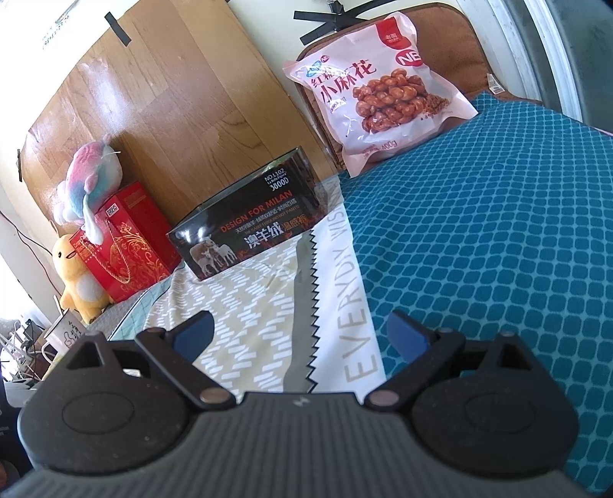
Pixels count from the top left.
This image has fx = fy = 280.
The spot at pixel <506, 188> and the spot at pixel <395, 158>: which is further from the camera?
the spot at pixel <395, 158>

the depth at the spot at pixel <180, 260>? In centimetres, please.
57.7 cm

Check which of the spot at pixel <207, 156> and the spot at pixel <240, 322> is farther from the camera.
the spot at pixel <207, 156>

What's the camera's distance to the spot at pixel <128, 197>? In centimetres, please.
49.2 cm

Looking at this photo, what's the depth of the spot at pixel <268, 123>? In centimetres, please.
49.1 cm

